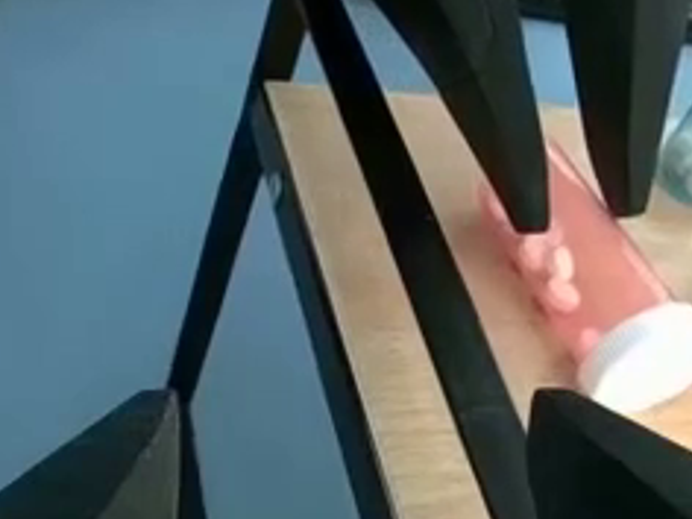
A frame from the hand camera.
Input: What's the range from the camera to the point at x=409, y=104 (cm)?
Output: 24.7 centimetres.
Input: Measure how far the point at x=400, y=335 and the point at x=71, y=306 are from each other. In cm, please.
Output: 20.3 centimetres.
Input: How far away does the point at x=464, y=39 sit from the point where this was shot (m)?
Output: 0.174 metres.
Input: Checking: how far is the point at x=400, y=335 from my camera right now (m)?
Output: 0.188 metres.
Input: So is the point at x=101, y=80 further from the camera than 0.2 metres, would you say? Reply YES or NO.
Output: YES.
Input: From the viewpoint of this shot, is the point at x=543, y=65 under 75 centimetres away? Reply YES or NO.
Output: YES.
